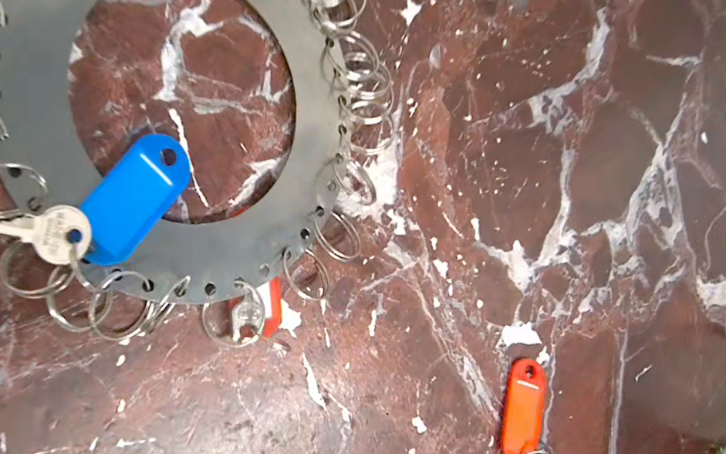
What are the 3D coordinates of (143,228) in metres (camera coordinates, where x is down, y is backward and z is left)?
(0.001, -0.166, 0.075)

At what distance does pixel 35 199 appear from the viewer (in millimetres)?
149

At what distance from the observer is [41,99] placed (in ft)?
0.501

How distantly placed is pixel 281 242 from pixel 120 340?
0.231ft

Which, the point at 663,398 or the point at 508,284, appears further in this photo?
the point at 663,398

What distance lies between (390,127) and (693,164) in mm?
240

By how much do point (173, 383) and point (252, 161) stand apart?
84mm

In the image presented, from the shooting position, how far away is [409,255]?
0.245 meters

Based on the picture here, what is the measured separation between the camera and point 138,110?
17.4 cm

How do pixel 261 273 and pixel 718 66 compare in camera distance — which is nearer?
pixel 261 273

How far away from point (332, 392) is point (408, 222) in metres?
0.079

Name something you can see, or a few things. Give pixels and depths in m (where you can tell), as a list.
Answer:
- blue key (136, 201): 0.166 m
- keyring (24, 59)
- split rings (359, 81)

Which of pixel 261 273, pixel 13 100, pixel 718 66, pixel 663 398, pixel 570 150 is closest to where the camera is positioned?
pixel 13 100

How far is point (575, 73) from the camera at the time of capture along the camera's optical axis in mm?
319

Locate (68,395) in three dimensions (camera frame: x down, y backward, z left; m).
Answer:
(0.053, -0.156, 0.098)

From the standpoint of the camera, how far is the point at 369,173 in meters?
0.233

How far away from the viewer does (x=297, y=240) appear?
20.9 cm

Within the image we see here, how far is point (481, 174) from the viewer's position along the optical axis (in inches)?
10.78
